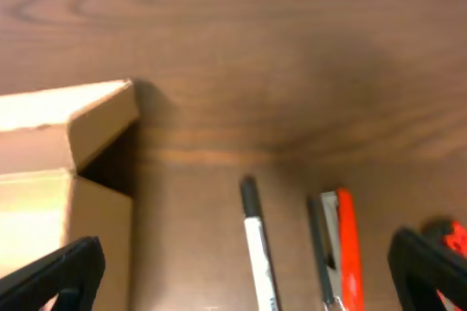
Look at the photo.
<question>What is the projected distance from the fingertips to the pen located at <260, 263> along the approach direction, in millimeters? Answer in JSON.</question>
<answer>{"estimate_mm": 122}</answer>
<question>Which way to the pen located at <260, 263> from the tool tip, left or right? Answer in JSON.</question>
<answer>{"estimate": "right"}</answer>
